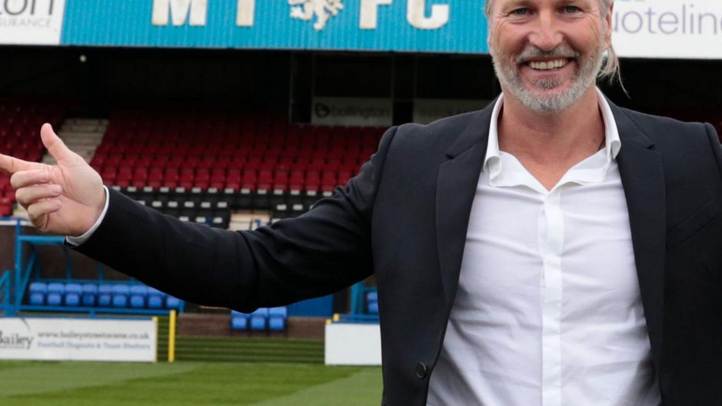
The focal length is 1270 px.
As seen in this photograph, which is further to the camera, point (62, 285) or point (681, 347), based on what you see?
point (62, 285)

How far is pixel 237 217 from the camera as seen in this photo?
3230cm

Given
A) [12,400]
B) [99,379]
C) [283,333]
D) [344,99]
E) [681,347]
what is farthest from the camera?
[344,99]

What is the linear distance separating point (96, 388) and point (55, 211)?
1579 cm

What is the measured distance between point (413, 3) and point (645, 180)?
28.7 m

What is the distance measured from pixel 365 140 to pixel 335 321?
10.5 metres

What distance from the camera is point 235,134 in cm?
3583

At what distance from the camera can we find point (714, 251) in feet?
8.40

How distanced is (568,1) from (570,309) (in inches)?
25.1

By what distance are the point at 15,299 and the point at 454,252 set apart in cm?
2824

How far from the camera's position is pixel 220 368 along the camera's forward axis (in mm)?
22727

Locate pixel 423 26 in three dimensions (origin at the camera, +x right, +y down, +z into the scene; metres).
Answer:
(1.51, -4.27, 30.69)

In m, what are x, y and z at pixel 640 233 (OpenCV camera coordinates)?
(0.56, 0.06, 2.49)

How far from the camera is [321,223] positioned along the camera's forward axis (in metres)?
2.81

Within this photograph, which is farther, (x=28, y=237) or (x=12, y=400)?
(x=28, y=237)

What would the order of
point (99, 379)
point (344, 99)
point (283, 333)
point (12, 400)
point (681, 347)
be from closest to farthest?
point (681, 347), point (12, 400), point (99, 379), point (283, 333), point (344, 99)

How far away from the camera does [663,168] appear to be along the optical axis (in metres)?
2.60

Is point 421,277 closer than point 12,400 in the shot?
Yes

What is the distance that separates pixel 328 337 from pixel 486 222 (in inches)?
864

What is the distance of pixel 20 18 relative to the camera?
3172 cm

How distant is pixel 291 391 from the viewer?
1820cm

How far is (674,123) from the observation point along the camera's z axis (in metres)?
2.71

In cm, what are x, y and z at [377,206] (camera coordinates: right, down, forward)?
(4, 1, 274)
